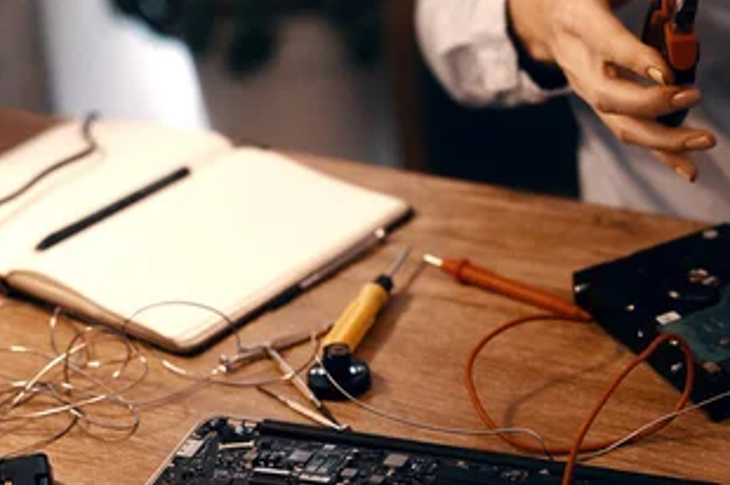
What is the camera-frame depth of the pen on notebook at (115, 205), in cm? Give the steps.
Edge pixels: (34, 249), (191, 168)
Physical span across the view: about 14.0 cm
Span in pixels = sqrt((191 - 34)^2 + (249 - 168)^2) = 177 px
Focal length: about 1450 px
Depth = focal length * physical span / span in pixels = 1450 * 14.0 / 177 = 114.7 cm
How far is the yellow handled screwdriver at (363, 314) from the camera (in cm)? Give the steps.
Edge pixels: (400, 250), (356, 399)
Physical span across the view: about 10.1 cm
Span in pixels = sqrt((400 - 356)^2 + (399 - 250)^2) = 155 px
Depth = focal length * physical span / span in pixels = 1450 * 10.1 / 155 = 94.5 cm
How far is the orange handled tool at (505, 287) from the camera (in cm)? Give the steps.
Edge pixels: (422, 258), (588, 315)
Physical span across the view: about 12.5 cm
Span in pixels = sqrt((588 - 422)^2 + (315 - 258)^2) = 176 px
Depth = focal length * physical span / span in pixels = 1450 * 12.5 / 176 = 103.0 cm
